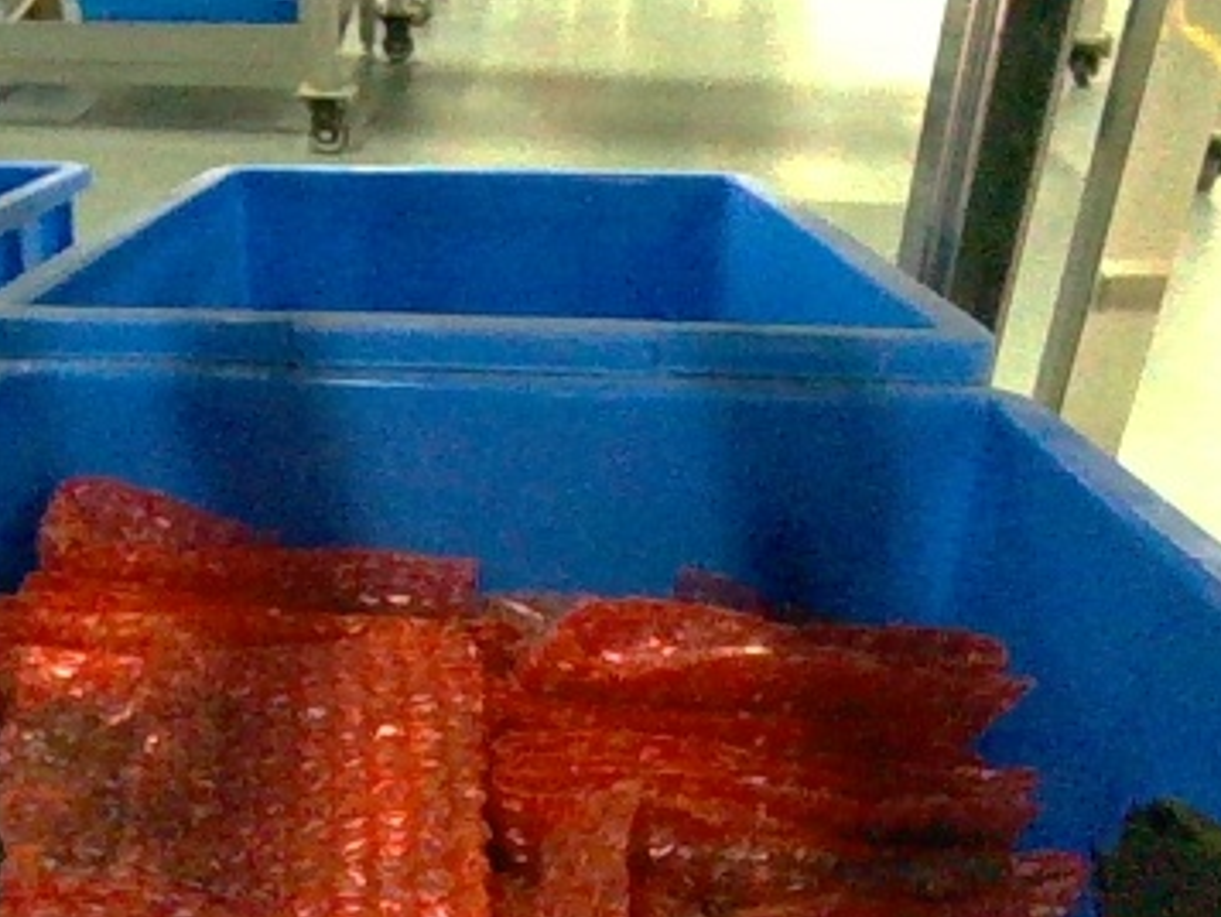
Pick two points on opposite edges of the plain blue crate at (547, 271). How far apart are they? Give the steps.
True span ≈ 36.0 cm
Edges: (54, 261), (909, 280)
Span in the image = sqrt((909 - 54)^2 + (280 - 261)^2) = 855 px
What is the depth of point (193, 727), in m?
0.372
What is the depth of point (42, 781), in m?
0.359
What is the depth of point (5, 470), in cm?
44.5
